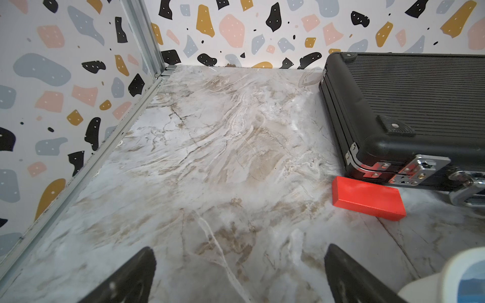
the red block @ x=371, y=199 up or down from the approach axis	Down.
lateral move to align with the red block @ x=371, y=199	13.0 cm right.
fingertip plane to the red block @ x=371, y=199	7.0 cm.
